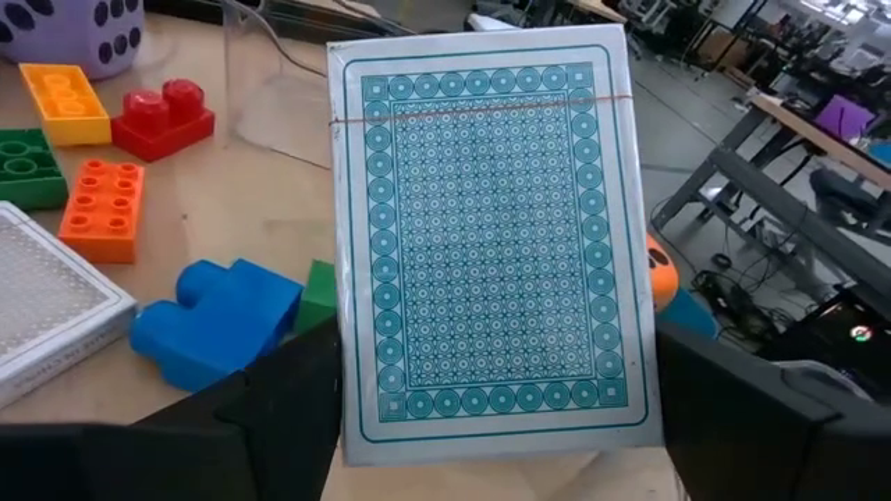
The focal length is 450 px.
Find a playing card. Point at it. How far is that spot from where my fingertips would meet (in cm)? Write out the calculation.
Where the fingertips would meet: pixel (492, 328), depth ≈ 10.9 cm
Playing card: pixel (486, 238), depth ≈ 9.6 cm
Forward = object depth - fingertip depth = 9.6 - 10.9 = -1.3 cm
Right of the fingertips ≈ -0.2 cm
Down from the fingertips ≈ -2.1 cm
Distance = √(forward² + right² + down²) = √((-1.3)² + (-0.2)² + (-2.1)²) = 2.5 cm
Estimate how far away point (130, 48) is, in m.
0.358
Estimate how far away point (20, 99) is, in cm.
30.2
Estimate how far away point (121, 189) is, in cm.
25.3
